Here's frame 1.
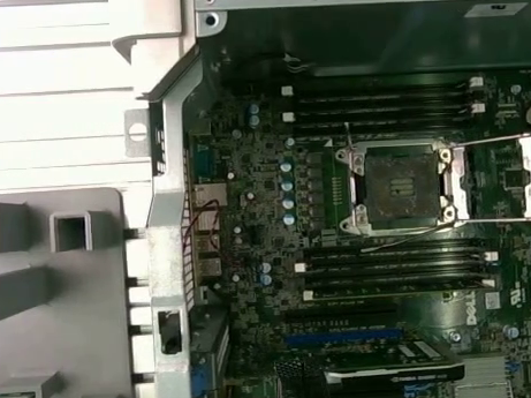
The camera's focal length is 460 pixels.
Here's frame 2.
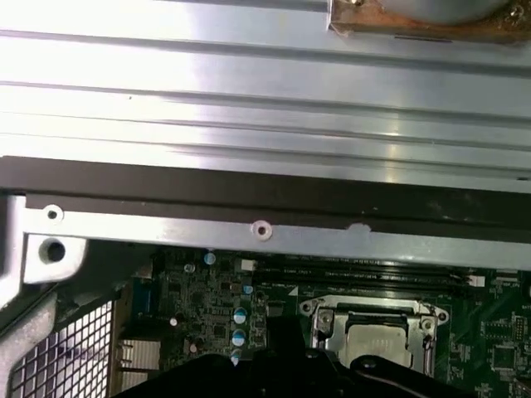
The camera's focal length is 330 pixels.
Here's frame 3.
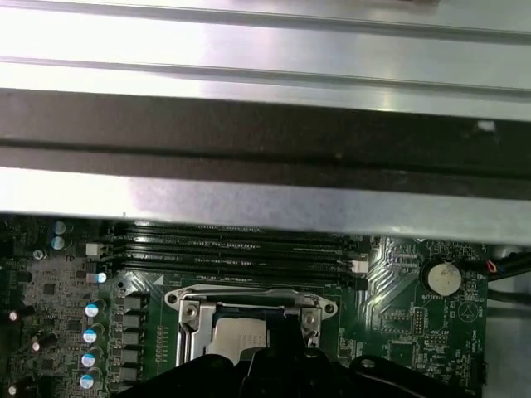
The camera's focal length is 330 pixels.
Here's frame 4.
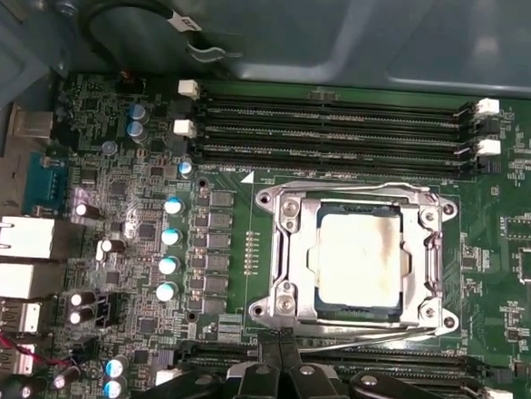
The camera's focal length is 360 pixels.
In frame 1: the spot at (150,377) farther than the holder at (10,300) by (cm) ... 6
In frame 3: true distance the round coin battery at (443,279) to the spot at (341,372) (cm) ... 12
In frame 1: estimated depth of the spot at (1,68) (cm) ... 39
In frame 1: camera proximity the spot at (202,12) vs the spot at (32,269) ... spot at (202,12)
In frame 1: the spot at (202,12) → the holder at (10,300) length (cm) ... 24
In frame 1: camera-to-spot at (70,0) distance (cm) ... 39
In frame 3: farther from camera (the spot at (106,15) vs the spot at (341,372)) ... spot at (106,15)
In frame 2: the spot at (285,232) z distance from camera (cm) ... 8
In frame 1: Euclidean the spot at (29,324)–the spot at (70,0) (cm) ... 27
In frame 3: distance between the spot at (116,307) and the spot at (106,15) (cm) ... 19
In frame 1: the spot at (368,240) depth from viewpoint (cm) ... 36
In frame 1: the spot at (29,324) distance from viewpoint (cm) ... 37
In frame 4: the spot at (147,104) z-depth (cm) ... 19
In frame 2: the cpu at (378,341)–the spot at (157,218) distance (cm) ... 19
